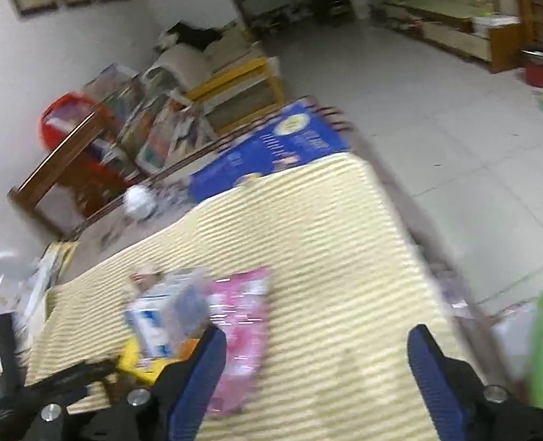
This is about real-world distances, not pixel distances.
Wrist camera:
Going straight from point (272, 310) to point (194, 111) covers 1.7 m.
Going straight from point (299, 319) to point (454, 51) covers 2.9 m.
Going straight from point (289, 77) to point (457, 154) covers 2.1 m.
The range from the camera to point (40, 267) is 0.6 m.
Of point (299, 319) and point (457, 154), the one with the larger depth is point (457, 154).
